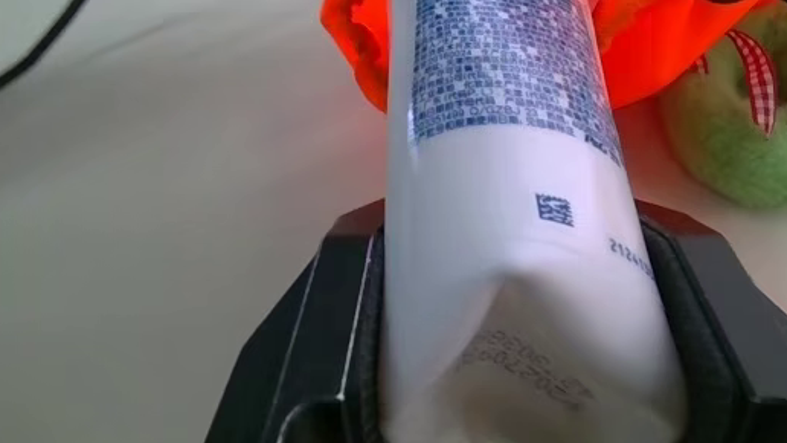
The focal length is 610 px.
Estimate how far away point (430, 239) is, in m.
0.067
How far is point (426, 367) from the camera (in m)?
0.062
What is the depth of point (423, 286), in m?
0.064
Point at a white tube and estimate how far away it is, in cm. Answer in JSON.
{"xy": [501, 197], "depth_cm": 6.7}
